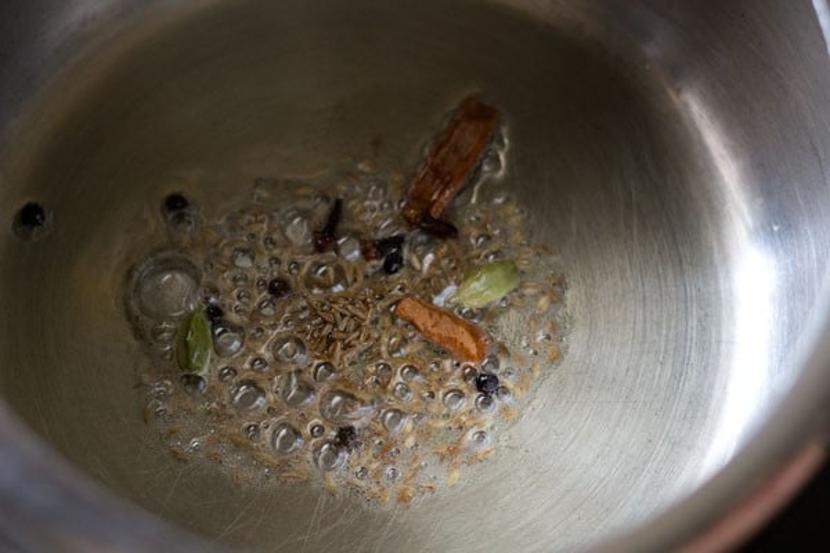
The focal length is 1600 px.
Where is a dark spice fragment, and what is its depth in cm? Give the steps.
Pixel: (329, 228)
Edges: (318, 252), (340, 199)
Size in the image = sqrt((340 - 318)^2 + (252 - 199)^2) = 57 px
True size: about 1.2 cm
Depth = focal length * true size / size in the image = 1600 * 1.2 / 57 = 33.7 cm
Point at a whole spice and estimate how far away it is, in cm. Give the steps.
Pixel: (451, 161)
Edges: (410, 224), (486, 105)
Size in the image = sqrt((486 - 410)^2 + (224 - 105)^2) = 141 px
True size: about 3.1 cm
Depth = focal length * true size / size in the image = 1600 * 3.1 / 141 = 35.2 cm
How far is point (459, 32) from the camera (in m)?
0.360
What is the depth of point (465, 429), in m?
0.326
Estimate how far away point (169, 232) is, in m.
0.341
